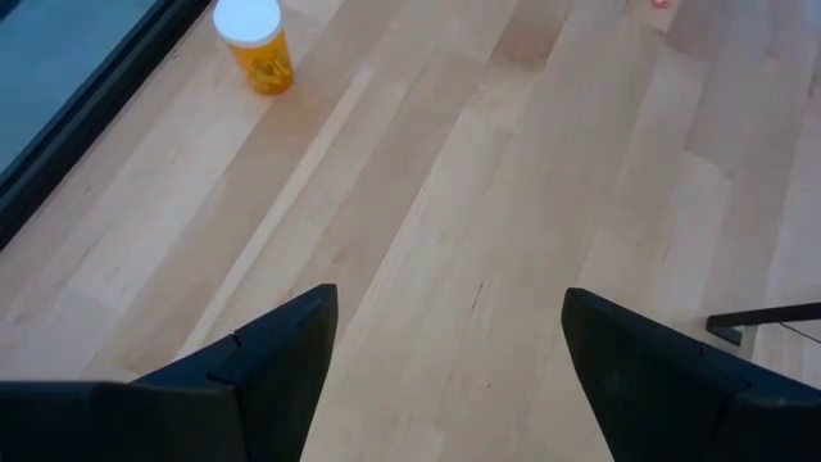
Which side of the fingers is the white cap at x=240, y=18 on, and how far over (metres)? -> 0.131 metres to the left
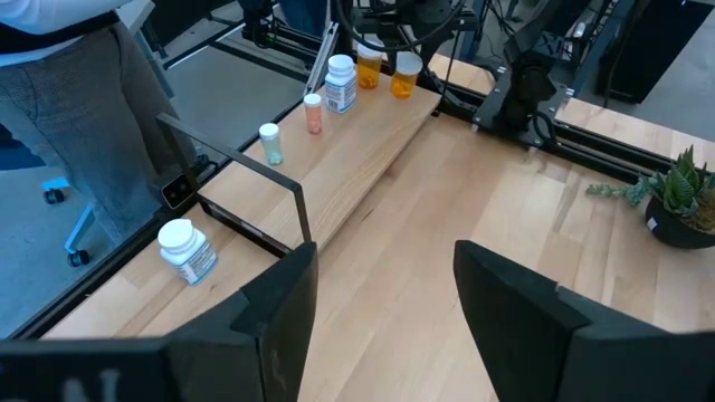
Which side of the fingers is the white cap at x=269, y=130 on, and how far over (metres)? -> 0.134 metres to the left
